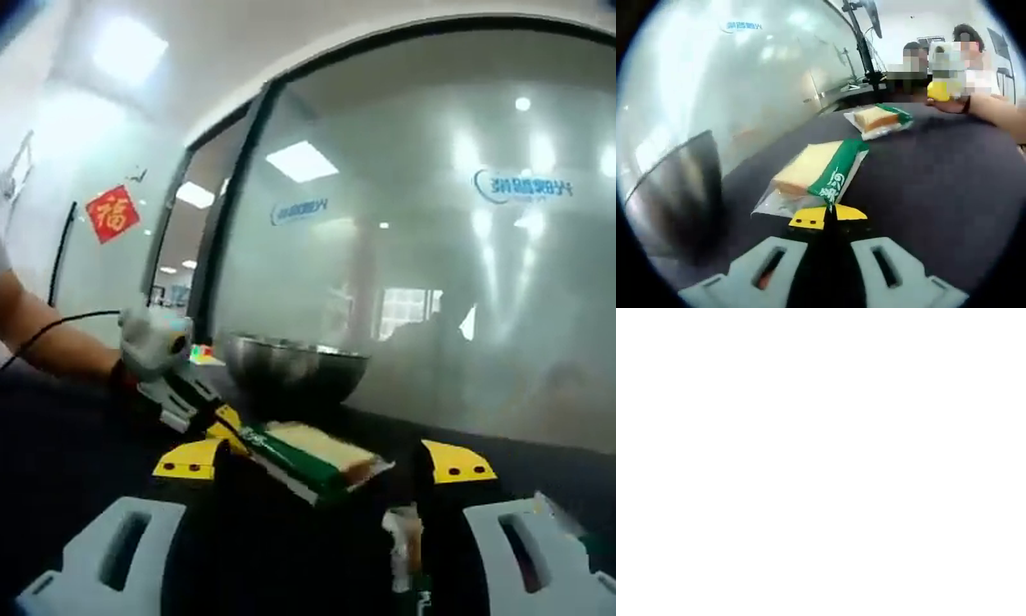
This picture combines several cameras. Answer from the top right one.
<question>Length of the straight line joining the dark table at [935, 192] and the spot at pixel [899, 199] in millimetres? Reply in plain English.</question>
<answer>I get 44 mm.</answer>
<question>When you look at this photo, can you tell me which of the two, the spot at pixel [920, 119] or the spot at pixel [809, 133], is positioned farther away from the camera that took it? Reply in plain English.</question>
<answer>The spot at pixel [809, 133], it's more distant.</answer>
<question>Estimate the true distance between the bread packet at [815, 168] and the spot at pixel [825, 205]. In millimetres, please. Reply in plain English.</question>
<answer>49 mm or so.</answer>
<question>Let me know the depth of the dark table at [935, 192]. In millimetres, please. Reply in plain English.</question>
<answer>101 mm.</answer>
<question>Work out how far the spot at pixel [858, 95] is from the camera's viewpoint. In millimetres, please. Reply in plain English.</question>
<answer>The spot at pixel [858, 95] sits about 902 mm away.</answer>
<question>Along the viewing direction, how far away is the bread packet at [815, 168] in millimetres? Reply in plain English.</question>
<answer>Looks like 150 mm.</answer>
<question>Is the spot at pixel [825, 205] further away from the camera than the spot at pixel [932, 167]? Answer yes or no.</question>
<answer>No</answer>
